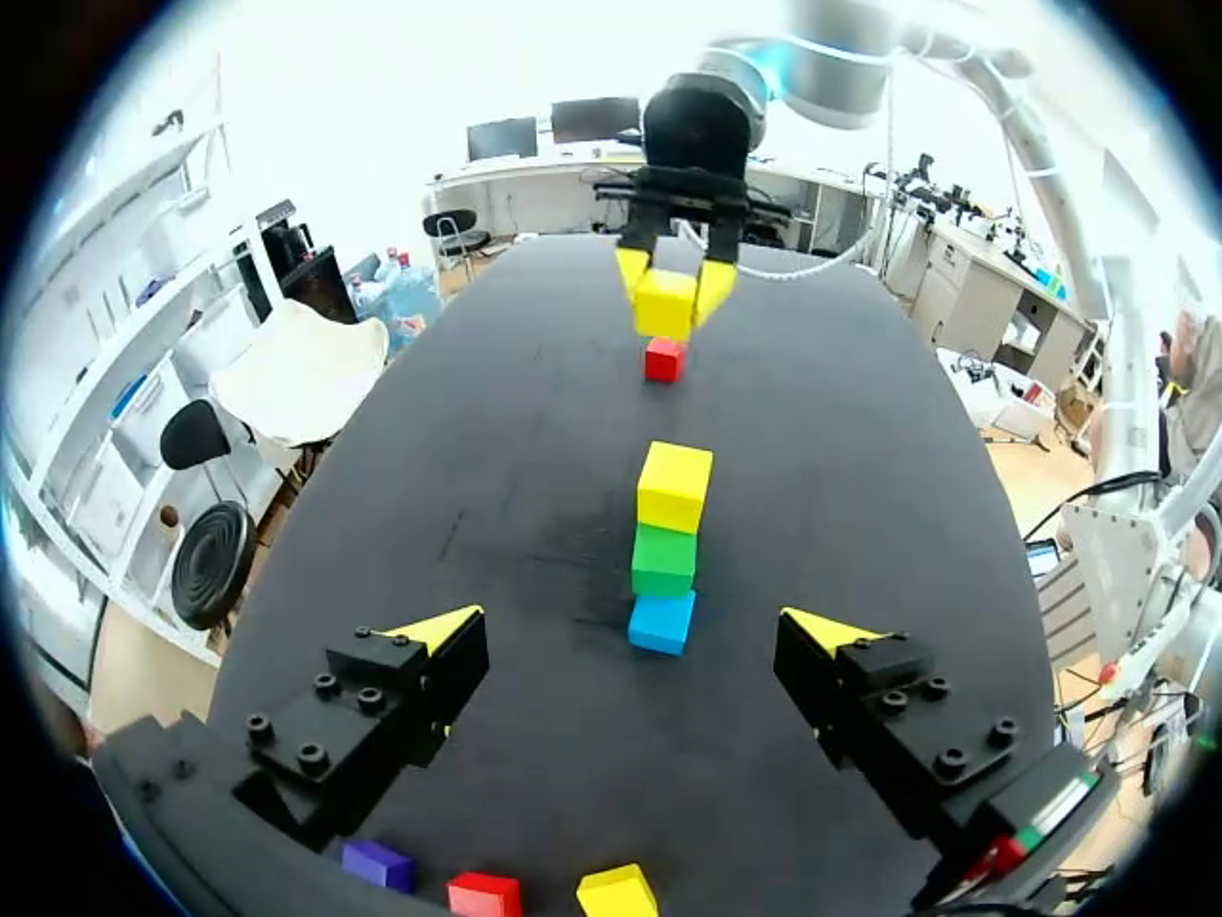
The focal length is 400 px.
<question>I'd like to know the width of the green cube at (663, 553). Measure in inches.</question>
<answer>1.2 in</answer>
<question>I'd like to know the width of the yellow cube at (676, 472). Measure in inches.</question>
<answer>1.2 in</answer>
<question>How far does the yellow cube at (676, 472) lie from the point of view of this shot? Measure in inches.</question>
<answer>7.4 in</answer>
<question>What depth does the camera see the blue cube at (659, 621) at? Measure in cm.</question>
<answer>19.6 cm</answer>
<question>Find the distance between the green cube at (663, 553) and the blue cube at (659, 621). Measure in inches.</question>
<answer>1.5 in</answer>
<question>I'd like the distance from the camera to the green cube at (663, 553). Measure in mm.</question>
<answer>191 mm</answer>
